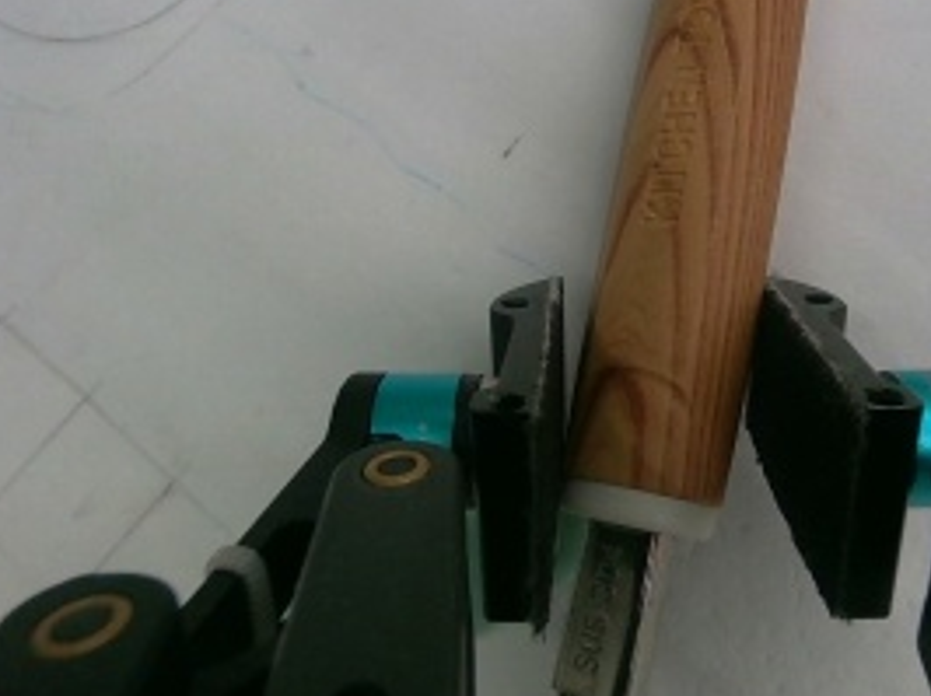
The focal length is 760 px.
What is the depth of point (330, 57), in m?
0.123
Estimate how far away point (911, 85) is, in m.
0.118
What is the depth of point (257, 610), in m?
0.062
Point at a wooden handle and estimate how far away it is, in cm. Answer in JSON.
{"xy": [680, 274], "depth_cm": 9.1}
